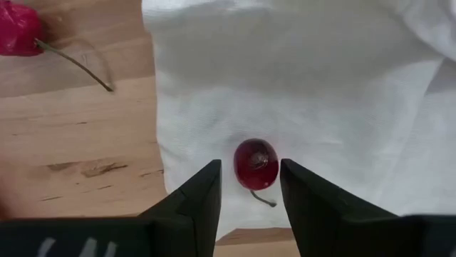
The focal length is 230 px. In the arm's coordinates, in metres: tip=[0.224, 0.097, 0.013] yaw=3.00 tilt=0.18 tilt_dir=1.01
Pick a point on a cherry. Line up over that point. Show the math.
Cherry: at (255, 156)
Spot straight below the gripper: (254, 164)
Error right in the picture ≈ 0.001 m
Error up in the picture ≈ 0.002 m
Picture right, in the arm's axes = (cos(yaw), sin(yaw)) = (cos(3.00), sin(3.00)) = (-0.990, 0.141)
Picture up, in the arm's axes = (-sin(yaw), cos(yaw)) = (-0.141, -0.990)
Move = error right × picture right + error up × picture up = 0.001 × (-0.990, 0.141) + 0.002 × (-0.141, -0.990) = (-0.001, -0.002) m
New position = tip + move = (0.224, 0.097) + (-0.001, -0.002) = (0.223, 0.095) m
Distance to move = √((-0.001)² + (-0.002)²) = 0.002 m
Lined up already (within 0.02 m)? 0.002 < 0.02, so yes
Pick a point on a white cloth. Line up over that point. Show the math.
White cloth: at (303, 74)
Spot straight below the gripper: (254, 164)
Error right in the picture ≈ 0.019 m
Error up in the picture ≈ 0.041 m
Picture right, in the arm's axes = (cos(yaw), sin(yaw)) = (cos(3.00), sin(3.00)) = (-0.990, 0.141)
Picture up, in the arm's axes = (-sin(yaw), cos(yaw)) = (-0.141, -0.990)
Move = error right × picture right + error up × picture up = 0.019 × (-0.990, 0.141) + 0.041 × (-0.141, -0.990) = (-0.025, -0.038) m
New position = tip + move = (0.224, 0.097) + (-0.025, -0.038) = (0.199, 0.059) m
Distance to move = √((-0.025)² + (-0.038)²) = 0.045 m
Lined up already (within 0.02 m)? 0.045 ≥ 0.02, so no
